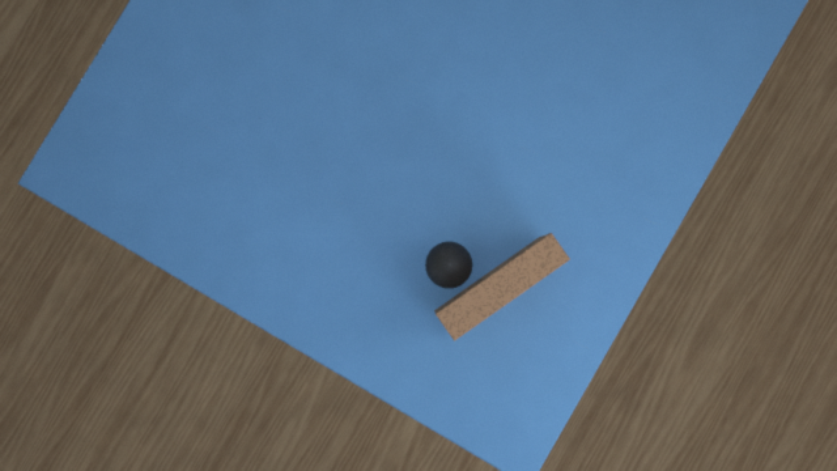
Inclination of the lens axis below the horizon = 87 deg
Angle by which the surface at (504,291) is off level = 0 deg
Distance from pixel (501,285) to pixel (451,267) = 7.4 centimeters
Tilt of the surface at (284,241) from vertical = 90 deg
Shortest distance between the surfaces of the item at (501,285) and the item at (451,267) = 0.7 centimeters
